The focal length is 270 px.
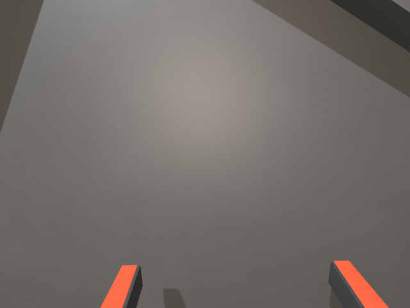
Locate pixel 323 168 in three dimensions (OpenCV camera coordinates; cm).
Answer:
(5.6, 0.7, 12.7)

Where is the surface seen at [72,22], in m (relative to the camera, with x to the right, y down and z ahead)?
(-0.052, -0.052, 0.106)

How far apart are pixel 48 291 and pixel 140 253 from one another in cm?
5.3

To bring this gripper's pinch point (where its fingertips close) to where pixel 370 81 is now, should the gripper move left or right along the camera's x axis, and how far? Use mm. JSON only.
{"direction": "right", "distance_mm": 60}

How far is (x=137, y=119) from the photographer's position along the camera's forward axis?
117 millimetres

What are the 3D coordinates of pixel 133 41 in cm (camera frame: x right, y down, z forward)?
(-2.9, -4.5, 10.9)

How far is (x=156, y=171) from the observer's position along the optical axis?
0.407 feet

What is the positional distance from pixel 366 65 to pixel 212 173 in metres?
0.081

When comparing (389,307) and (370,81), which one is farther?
(389,307)

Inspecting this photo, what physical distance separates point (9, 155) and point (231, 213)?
105mm

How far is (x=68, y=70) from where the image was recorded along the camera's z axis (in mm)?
111

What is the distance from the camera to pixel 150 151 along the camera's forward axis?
0.121 meters

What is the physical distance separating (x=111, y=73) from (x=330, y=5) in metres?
0.093

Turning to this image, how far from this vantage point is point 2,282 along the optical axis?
138 millimetres

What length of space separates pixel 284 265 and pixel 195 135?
0.084 m

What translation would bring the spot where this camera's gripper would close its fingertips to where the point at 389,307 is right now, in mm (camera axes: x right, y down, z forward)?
(93, 39, 44)

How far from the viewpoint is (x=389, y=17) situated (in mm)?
97

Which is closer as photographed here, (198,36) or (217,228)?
(198,36)

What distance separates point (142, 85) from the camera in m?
0.113

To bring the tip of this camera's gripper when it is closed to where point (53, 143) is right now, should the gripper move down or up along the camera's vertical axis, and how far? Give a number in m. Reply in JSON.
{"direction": "up", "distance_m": 0.053}

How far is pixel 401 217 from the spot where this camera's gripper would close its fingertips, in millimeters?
93

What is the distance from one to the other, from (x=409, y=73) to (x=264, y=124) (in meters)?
0.066

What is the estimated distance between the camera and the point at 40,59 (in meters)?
0.109

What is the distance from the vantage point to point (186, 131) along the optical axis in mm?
120
